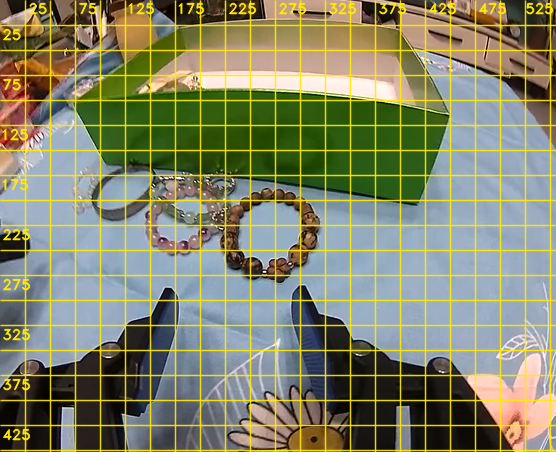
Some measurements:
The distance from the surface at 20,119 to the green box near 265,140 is 377 mm.
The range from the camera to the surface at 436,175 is 208 mm.
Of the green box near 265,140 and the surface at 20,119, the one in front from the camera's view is the green box near 265,140.
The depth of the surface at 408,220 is 182 mm.
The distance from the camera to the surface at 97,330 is 138 mm.
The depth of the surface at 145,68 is 258 mm.
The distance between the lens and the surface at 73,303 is 149 mm.
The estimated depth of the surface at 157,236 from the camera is 178 mm.
